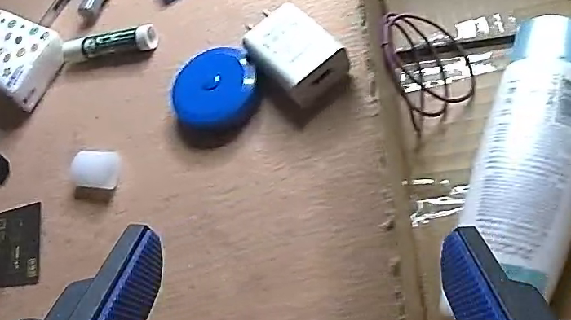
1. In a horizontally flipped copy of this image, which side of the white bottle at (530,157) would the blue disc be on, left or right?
right
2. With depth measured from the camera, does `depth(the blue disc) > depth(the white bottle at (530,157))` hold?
yes
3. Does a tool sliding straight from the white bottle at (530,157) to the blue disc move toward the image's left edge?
yes
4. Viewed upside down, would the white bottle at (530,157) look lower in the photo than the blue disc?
no
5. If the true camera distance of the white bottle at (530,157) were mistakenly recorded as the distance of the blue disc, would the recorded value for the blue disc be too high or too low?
too low
